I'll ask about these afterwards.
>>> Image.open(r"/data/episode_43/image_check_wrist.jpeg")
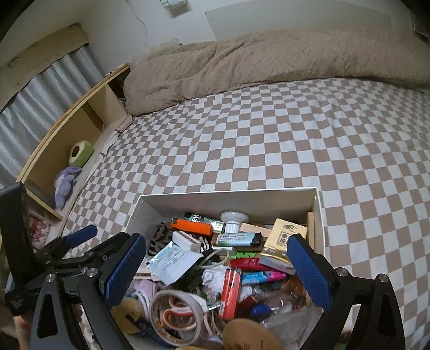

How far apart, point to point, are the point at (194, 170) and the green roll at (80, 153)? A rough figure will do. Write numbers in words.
Sixty-eight centimetres.
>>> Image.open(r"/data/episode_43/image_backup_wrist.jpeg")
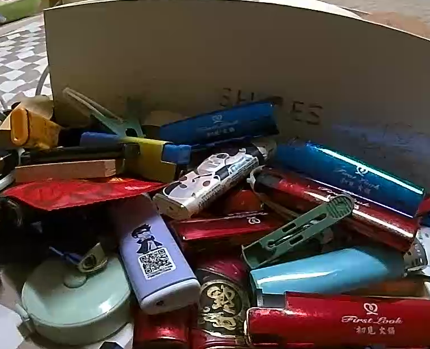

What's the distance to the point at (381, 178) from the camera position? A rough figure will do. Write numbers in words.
Sixteen centimetres.
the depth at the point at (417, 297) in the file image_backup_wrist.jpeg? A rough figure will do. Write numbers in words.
Thirteen centimetres.
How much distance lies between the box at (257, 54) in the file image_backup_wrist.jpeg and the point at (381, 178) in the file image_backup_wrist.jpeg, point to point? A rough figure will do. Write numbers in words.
Ten centimetres.
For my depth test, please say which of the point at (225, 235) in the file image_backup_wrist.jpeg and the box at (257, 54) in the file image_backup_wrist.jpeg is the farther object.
The box at (257, 54) in the file image_backup_wrist.jpeg.
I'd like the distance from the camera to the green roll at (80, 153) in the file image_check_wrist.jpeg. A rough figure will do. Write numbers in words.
Seventy centimetres.
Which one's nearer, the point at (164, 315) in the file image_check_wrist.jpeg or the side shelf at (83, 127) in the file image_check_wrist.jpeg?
The point at (164, 315) in the file image_check_wrist.jpeg.
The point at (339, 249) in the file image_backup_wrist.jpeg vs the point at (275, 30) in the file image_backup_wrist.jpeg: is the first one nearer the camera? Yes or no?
Yes.
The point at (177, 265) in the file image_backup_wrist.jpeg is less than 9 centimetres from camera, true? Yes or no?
No.
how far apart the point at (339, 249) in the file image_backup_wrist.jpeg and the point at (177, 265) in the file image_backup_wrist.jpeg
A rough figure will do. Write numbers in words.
Seven centimetres.
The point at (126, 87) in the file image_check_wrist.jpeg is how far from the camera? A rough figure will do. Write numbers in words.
Eighty-two centimetres.
